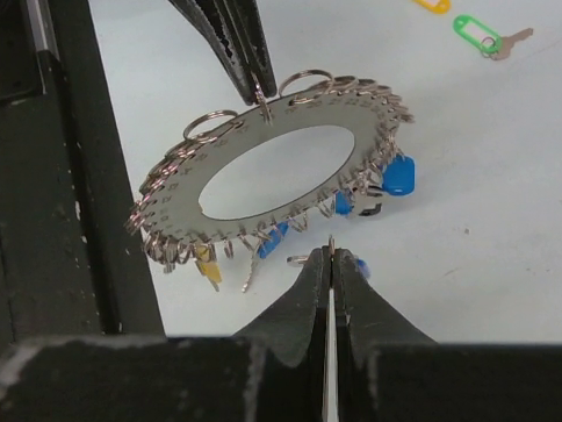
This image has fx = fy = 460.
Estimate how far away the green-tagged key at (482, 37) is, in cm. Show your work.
Actual span ≈ 5.0 cm
Opposite edges: (456, 17), (498, 49)
Apparent span = √((498 − 456)² + (49 − 17)²) = 53 px
Distance = focal length × actual span / apparent span = 460 × 5.0 / 53 = 43.4 cm
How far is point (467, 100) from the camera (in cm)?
40.2
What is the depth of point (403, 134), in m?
0.391
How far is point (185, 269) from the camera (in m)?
0.353
